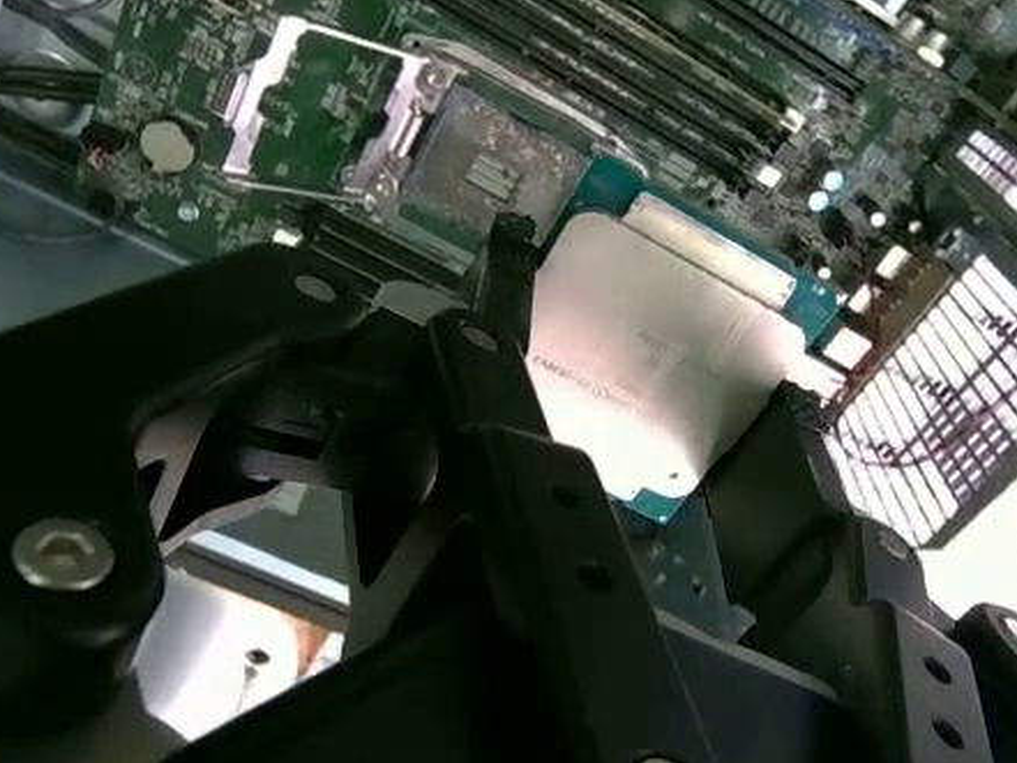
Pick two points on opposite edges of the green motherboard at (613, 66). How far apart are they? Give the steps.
Actual span ~ 32.7 cm
Edge pixels: (109, 66), (1004, 66)
Span in pixels = 1004 - 109 = 895 px
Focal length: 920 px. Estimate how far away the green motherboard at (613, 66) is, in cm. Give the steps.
Distance from the camera = focal length * actual span / span in pixels = 920 * 32.7 / 895 = 33.6 cm
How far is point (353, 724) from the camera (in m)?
0.06
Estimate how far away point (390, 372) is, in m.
0.11
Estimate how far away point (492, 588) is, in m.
0.08
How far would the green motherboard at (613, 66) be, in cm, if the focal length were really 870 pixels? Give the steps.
Distance from the camera = focal length * actual span / span in pixels = 870 * 32.7 / 895 = 31.8 cm
